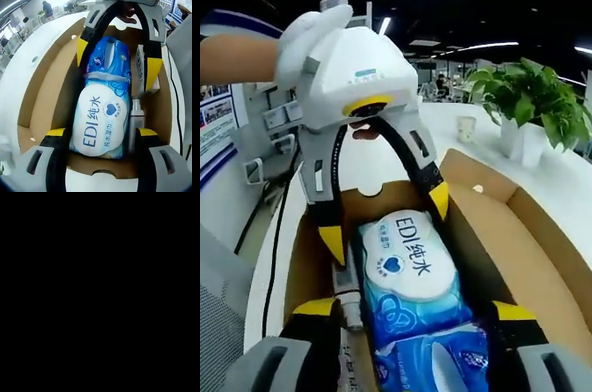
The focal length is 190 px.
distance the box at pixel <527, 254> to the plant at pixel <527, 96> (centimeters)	36.6
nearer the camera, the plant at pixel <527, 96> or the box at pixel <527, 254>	box
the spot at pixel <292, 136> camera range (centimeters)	163.4
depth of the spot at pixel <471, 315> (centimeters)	12.1
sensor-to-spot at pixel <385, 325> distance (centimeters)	11.8
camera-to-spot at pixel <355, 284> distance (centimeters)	17.0
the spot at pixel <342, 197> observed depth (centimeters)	20.4
